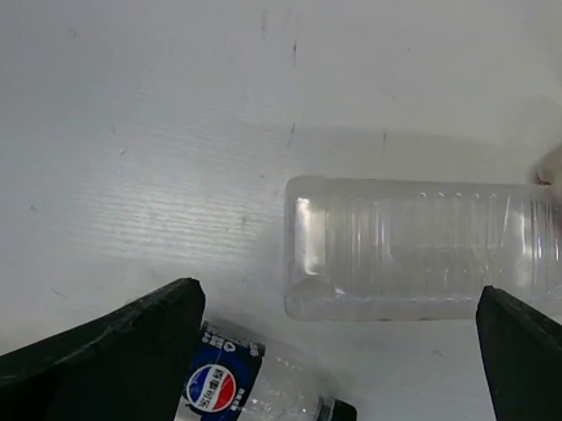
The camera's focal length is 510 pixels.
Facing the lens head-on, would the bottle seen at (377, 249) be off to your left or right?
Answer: left
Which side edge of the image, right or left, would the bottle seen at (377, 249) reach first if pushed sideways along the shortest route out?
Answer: right
